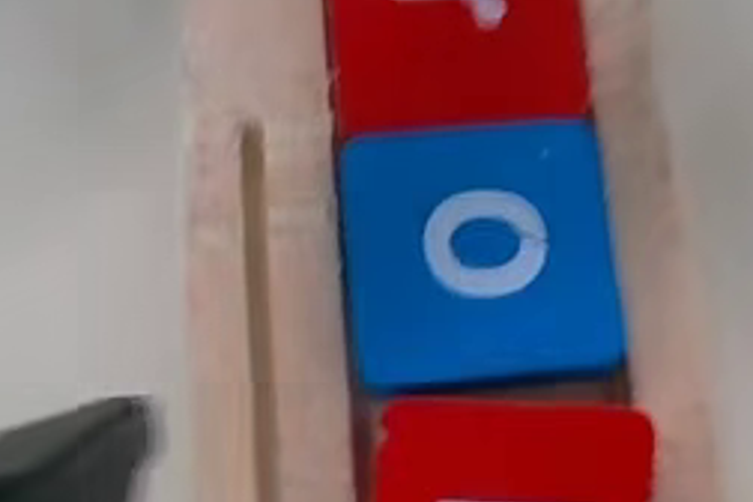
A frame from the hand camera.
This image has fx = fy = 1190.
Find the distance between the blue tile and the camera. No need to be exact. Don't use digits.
Five inches

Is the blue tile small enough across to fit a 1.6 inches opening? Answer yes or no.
Yes

